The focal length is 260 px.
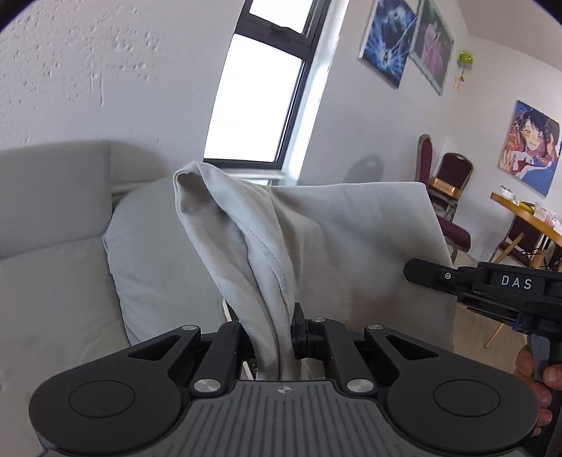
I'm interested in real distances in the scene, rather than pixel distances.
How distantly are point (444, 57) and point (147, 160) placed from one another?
2485 millimetres

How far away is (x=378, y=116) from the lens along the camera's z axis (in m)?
1.360

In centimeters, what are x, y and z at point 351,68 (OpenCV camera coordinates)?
(31.9, -87.1, 103.3)

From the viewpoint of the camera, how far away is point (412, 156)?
1.924 m

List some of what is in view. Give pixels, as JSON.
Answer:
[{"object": "pale grey garment", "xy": [337, 246]}, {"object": "grey sofa", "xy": [53, 267]}, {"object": "wooden table", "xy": [527, 218]}]

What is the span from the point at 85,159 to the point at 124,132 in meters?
0.181

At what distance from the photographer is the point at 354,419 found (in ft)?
0.155

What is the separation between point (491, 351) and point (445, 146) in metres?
2.197

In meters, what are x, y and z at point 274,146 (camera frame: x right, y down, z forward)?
(-0.056, -0.475, 1.182)

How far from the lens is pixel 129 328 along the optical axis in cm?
33.6

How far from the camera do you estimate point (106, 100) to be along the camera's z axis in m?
0.535

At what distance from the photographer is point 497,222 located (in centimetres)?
214.0

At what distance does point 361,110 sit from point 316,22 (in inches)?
21.47

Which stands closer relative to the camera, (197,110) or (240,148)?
(197,110)

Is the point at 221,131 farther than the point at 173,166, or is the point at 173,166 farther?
the point at 221,131

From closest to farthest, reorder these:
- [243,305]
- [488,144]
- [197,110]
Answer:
[243,305] < [197,110] < [488,144]

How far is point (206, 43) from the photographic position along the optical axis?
635 millimetres

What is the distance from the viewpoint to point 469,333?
49.37 inches
